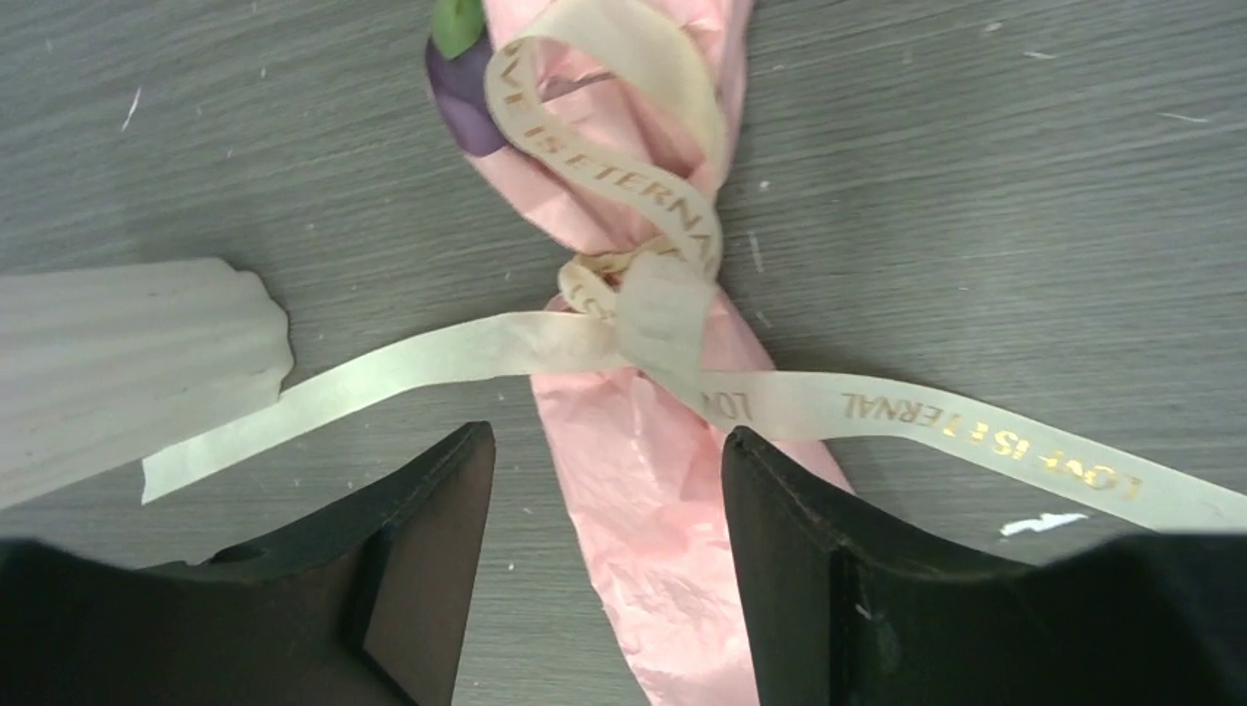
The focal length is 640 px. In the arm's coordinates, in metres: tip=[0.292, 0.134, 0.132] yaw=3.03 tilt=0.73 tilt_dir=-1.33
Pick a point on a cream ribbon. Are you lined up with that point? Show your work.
Cream ribbon: at (638, 327)
Spot straight below the gripper: (666, 377)
Offset right in the picture ≈ -0.008 m
Offset up in the picture ≈ 0.017 m
Picture right, in the arm's axes = (cos(yaw), sin(yaw)) = (cos(3.03), sin(3.03)) = (-0.994, 0.111)
Picture up, in the arm's axes = (-sin(yaw), cos(yaw)) = (-0.111, -0.994)
Move = offset right × picture right + offset up × picture up = -0.008 × (-0.994, 0.111) + 0.017 × (-0.111, -0.994) = (0.006, -0.018) m
Target = tip + move = (0.292, 0.134) + (0.006, -0.018) = (0.298, 0.116) m
Distance to move = √(0.006² + (-0.018)²) = 0.019 m
Lined up (within 0.02 m)? 0.019 < 0.02, so yes
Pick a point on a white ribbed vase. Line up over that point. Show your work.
White ribbed vase: at (144, 346)
Spot straight below the gripper: (666, 377)
Offset right in the picture ≈ -0.200 m
Offset up in the picture ≈ 0.006 m
Picture right, in the arm's axes = (cos(yaw), sin(yaw)) = (cos(3.03), sin(3.03)) = (-0.994, 0.111)
Picture up, in the arm's axes = (-sin(yaw), cos(yaw)) = (-0.111, -0.994)
Move = offset right × picture right + offset up × picture up = -0.200 × (-0.994, 0.111) + 0.006 × (-0.111, -0.994) = (0.198, -0.028) m
Target = tip + move = (0.292, 0.134) + (0.198, -0.028) = (0.490, 0.106) m
Distance to move = √(0.198² + (-0.028)²) = 0.200 m
Lined up before moving (within 0.02 m)? 0.200 ≥ 0.02, so no
